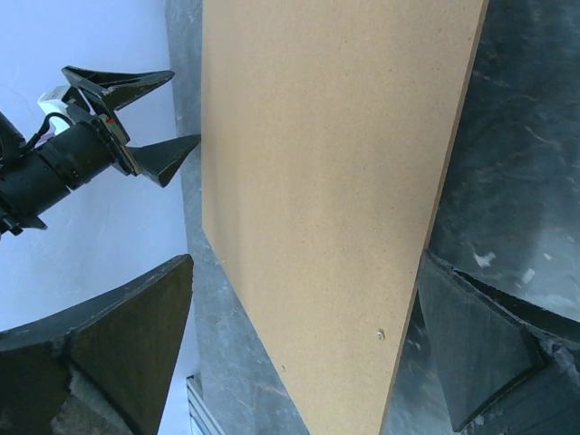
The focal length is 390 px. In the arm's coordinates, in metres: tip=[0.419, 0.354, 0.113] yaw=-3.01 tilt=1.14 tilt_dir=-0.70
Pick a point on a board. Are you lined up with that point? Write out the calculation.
Board: pixel (334, 76)
Spot straight below the gripper: (394, 246)
Error right in the picture ≈ -0.053 m
Error up in the picture ≈ 0.083 m
Picture right, in the arm's axes = (cos(yaw), sin(yaw)) = (cos(-3.01), sin(-3.01)) = (-0.991, -0.131)
Picture up, in the arm's axes = (-sin(yaw), cos(yaw)) = (0.131, -0.991)
Move = error right · picture right + error up · picture up = -0.053 · (-0.991, -0.131) + 0.083 · (0.131, -0.991) = (0.063, -0.075) m
New position = tip + move = (0.419, 0.354) + (0.063, -0.075) = (0.482, 0.279) m
Length of the move = √(0.063² + (-0.075)²) = 0.098 m
Lined up (within 0.02 m)? 0.098 ≥ 0.02, so no
